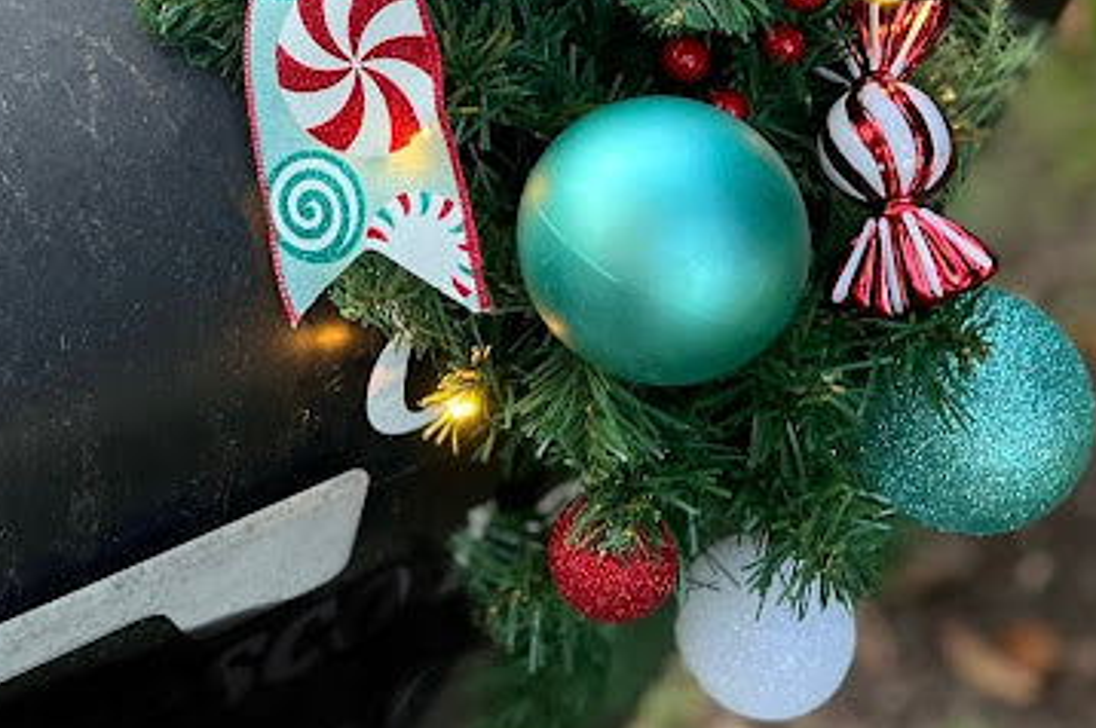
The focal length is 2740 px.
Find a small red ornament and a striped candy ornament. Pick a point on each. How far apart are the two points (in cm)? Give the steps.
Small red ornament: at (610, 570), depth ≈ 77.4 cm
Striped candy ornament: at (895, 169), depth ≈ 76.2 cm
Offset in the image plane ≈ 13.9 cm
Depth offset = 77.4 - 76.2 = 1.2 cm
Distance = √(offset in the image plane² + depth offset²) = √(13.9² + 1.2²) = 14.0 cm
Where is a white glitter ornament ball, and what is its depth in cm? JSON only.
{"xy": [757, 637], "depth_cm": 80.5}
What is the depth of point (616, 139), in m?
0.732
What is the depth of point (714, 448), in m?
0.770
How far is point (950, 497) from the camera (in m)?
0.776
